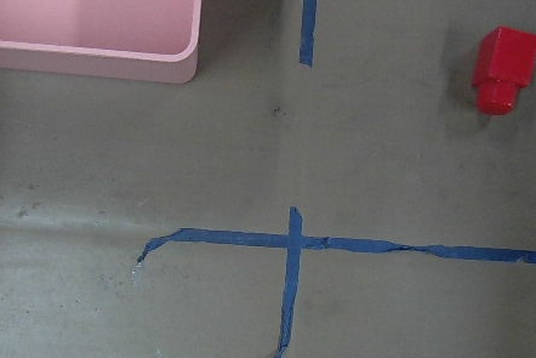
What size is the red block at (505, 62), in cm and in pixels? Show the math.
Actual span ≈ 6.0 cm
Edge pixels: (493, 114), (514, 29)
Span in pixels = √((514 - 493)² + (114 - 29)²) = 88 px
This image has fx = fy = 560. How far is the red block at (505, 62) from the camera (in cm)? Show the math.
Depth = focal length × actual span / span in pixels = 560 × 6.0 / 88 = 38.2 cm
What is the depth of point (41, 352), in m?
0.430
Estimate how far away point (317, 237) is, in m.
0.433
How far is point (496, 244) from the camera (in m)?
0.437
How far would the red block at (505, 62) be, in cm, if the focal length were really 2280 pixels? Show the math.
Depth = focal length × actual span / span in pixels = 2280 × 6.0 / 88 = 155.5 cm
